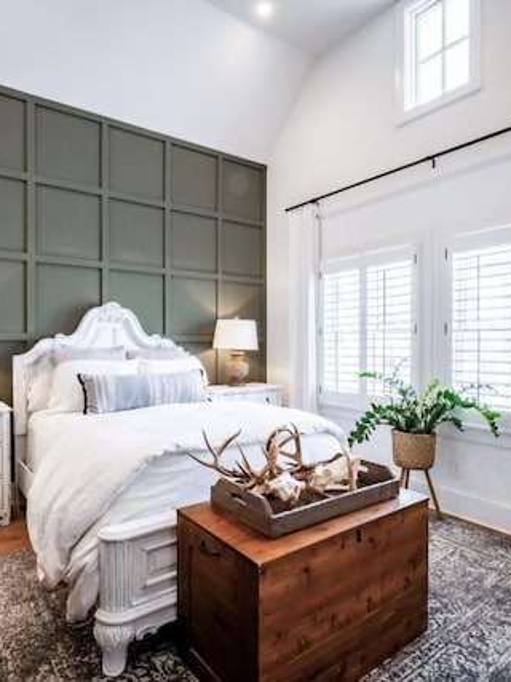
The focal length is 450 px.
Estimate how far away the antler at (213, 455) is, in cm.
178.3
